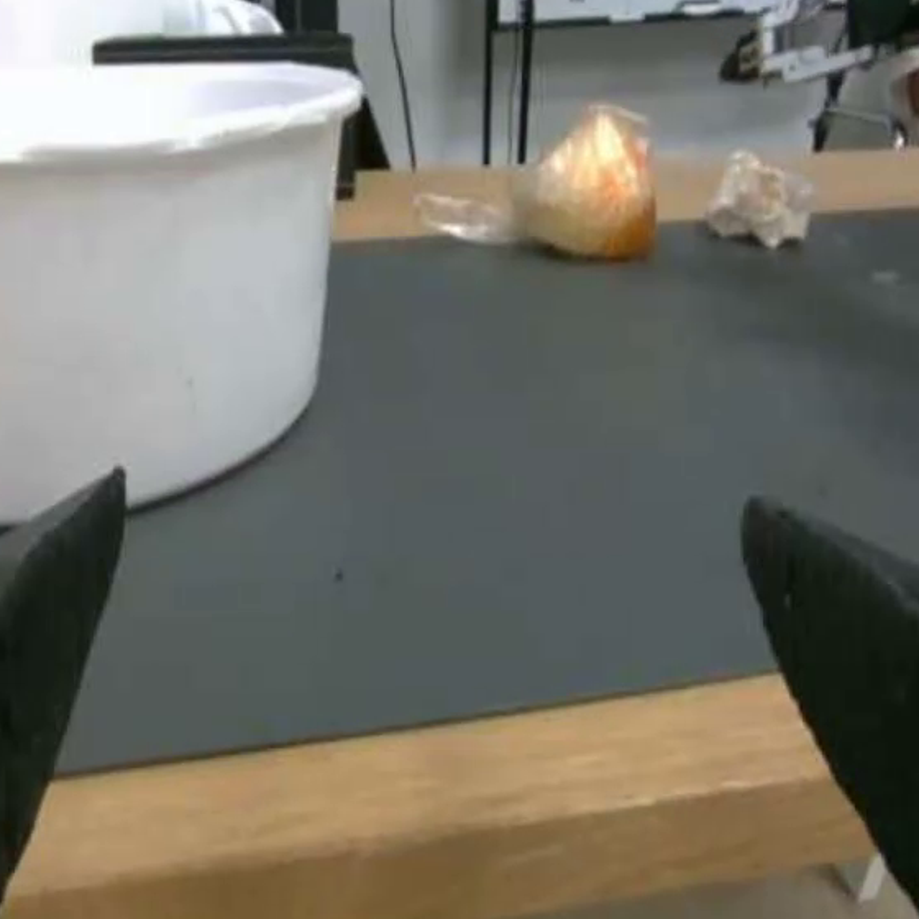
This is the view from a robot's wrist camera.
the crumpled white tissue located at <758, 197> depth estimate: 511 mm.
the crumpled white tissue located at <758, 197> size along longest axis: 60 mm.
